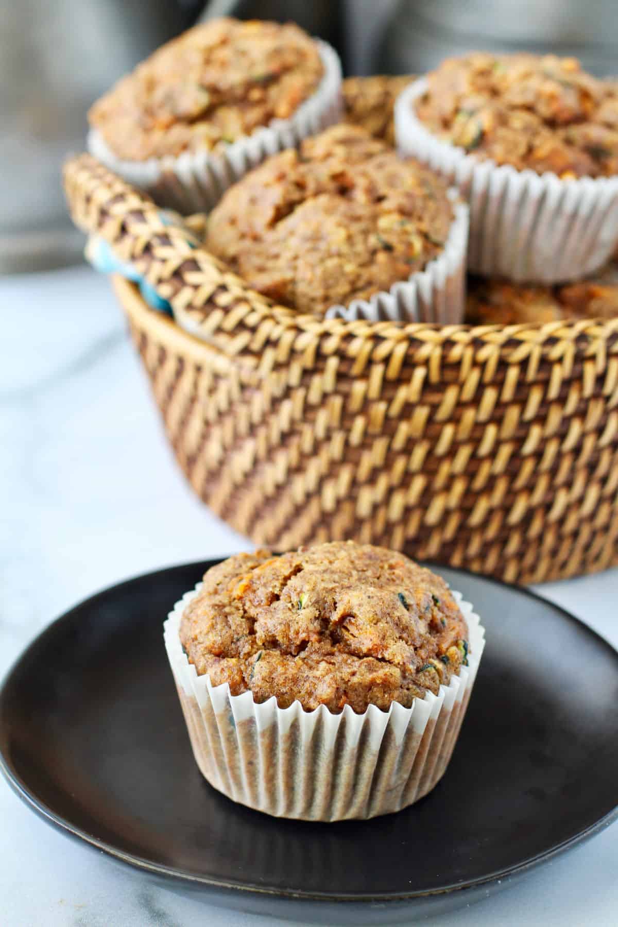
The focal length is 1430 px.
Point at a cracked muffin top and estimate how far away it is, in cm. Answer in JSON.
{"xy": [324, 628], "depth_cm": 32.4}
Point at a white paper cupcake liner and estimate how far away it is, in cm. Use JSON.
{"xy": [320, 741], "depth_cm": 31.5}
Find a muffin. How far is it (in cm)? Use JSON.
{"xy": [323, 679], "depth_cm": 31.3}
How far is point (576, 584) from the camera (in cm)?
42.9
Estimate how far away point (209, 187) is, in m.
0.464
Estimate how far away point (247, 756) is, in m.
0.322
